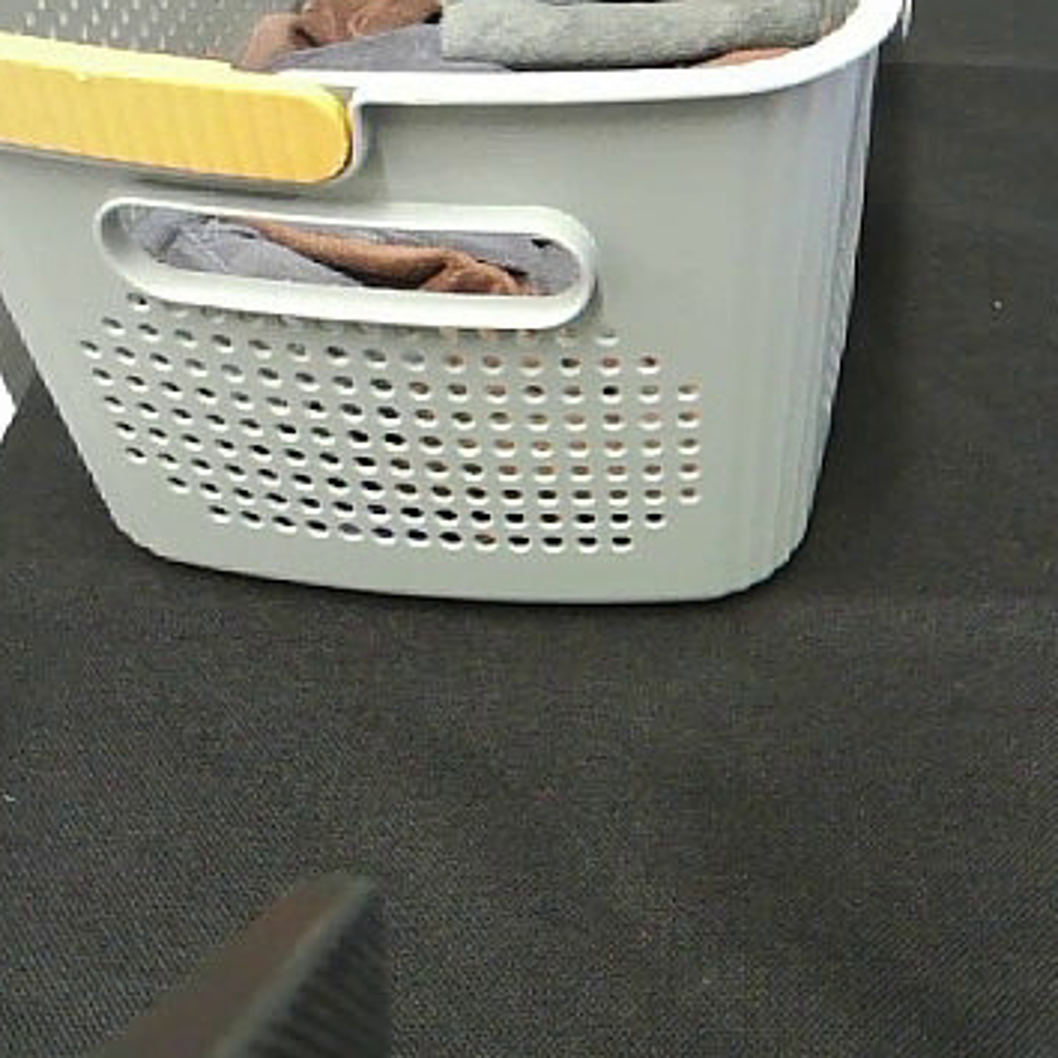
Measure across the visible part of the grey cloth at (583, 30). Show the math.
Real size ≈ 15.0 cm
Opposite edges: (443, 44), (815, 9)
Size in pixels = √((815 − 443)² + (44 − 9)²) = 374 px
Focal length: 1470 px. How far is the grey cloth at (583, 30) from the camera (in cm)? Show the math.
Distance from the camera = focal length × real size / size in pixels = 1470 × 15.0 / 374 = 59.0 cm
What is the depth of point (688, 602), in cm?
46.8
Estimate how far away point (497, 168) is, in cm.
32.6
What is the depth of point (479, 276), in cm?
48.3
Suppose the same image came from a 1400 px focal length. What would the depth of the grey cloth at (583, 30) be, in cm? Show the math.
Distance from the camera = focal length × real size / size in pixels = 1400 × 15.0 / 374 = 56.1 cm
